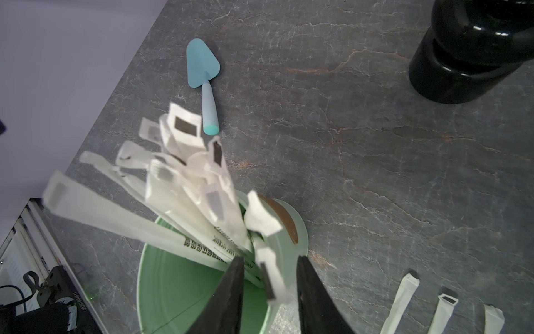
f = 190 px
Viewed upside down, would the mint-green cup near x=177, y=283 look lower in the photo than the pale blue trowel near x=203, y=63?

no

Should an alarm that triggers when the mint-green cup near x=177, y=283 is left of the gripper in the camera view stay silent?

no

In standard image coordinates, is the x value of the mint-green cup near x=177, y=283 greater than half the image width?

no

